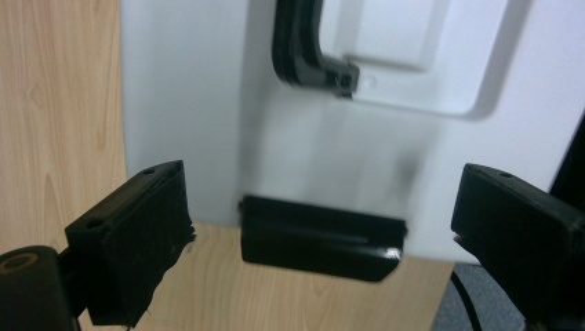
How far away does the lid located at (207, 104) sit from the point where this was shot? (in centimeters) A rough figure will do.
The camera is 12 cm from the lid located at (207, 104).
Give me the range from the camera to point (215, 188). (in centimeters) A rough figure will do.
It's roughly 13 cm from the lens.
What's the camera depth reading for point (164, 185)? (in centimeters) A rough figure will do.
I'd say 8 cm.
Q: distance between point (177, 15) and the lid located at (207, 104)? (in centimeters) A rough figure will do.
roughly 3 cm
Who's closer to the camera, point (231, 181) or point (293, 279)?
Point (231, 181) is closer.
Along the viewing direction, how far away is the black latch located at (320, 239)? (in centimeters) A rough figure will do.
Its depth is about 12 cm.
